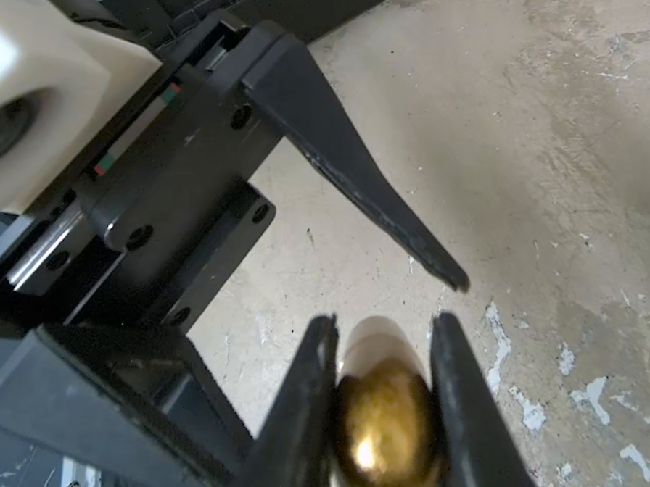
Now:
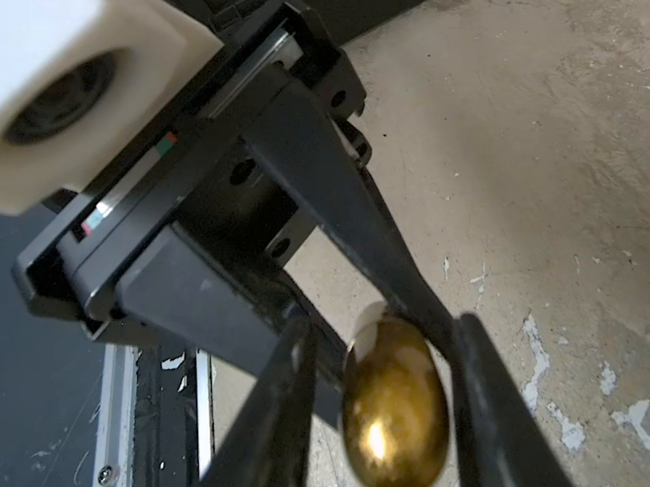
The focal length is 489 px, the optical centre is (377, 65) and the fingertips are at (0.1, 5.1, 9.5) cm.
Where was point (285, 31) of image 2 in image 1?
[223, 48]
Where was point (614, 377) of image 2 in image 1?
[572, 358]
